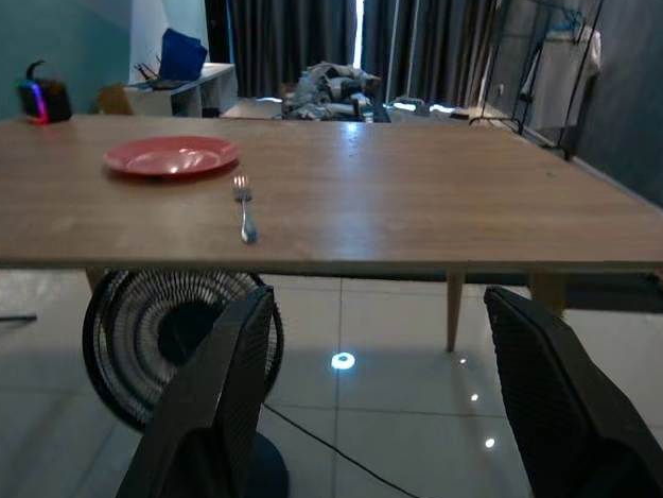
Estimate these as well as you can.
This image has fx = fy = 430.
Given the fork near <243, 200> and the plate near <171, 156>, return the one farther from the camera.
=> plate
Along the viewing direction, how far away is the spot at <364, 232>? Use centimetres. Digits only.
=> 55
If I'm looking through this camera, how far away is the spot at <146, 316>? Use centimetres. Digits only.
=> 74
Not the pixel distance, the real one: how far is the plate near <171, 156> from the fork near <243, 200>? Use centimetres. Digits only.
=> 25
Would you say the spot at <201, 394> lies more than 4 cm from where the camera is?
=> Yep
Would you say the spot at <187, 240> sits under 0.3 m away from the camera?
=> Nope
